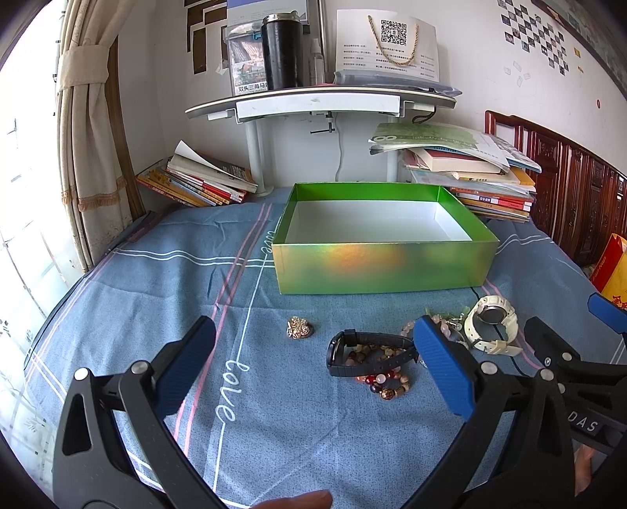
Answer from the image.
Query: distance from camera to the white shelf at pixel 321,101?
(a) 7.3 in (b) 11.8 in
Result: b
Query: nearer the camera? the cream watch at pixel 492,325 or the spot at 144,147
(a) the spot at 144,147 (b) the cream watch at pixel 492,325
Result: b
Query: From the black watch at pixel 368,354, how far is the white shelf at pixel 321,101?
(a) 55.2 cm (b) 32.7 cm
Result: b
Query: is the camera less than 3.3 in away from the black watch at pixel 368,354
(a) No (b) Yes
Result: a
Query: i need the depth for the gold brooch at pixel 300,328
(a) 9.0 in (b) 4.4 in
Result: a
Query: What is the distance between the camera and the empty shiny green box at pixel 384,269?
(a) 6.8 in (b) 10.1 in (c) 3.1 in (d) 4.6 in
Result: b
